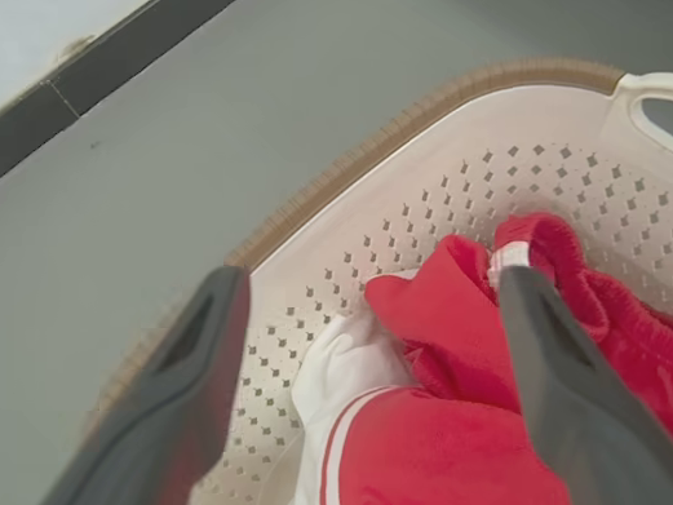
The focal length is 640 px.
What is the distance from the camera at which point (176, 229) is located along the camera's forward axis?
0.44 m

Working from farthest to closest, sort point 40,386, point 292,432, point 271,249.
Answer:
point 40,386 > point 292,432 > point 271,249

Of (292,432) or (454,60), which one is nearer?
(292,432)

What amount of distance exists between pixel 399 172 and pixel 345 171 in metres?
0.03

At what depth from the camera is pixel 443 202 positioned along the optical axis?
1.016ft

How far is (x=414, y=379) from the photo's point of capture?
29.7cm

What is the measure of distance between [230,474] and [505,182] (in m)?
0.20

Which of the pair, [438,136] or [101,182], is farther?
[101,182]

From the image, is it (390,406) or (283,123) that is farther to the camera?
(283,123)

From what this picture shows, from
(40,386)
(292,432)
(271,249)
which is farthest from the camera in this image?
(40,386)

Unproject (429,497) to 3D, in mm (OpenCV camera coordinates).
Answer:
(33, 87, 232)

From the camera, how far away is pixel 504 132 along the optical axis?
29.1cm

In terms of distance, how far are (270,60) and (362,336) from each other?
0.27 m

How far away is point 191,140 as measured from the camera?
47.2 centimetres

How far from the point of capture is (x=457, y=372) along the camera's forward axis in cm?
27.5

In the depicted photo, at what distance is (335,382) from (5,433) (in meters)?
0.22

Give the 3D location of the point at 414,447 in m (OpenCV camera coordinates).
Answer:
(0.029, 0.072, 0.238)

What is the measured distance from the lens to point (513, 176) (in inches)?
12.41

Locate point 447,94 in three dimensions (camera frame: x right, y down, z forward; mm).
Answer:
(47, -67, 262)

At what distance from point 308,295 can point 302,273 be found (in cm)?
1.8

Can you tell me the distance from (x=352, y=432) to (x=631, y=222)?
16.7cm

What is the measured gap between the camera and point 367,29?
49.2 centimetres

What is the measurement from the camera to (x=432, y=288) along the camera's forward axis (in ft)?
0.95
